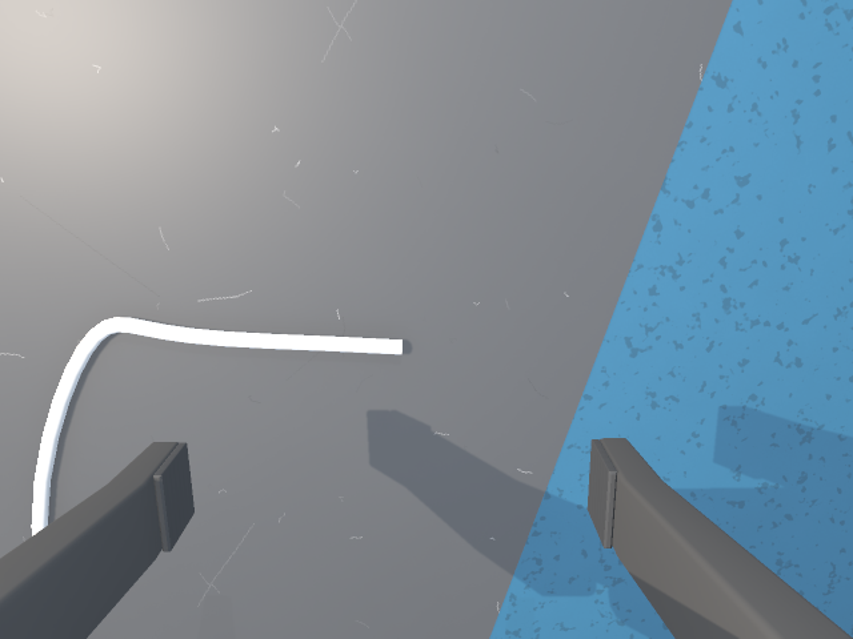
- The spot at 81,301, left of the hand or right of it?
- Left
- The spot at 417,61: how far in front of the fingers, along the direction the hand points? Spell it out.
- Seven centimetres
- Tell the distance of the fingers tips to the spot at 361,269. Spell it out.
- Nine centimetres
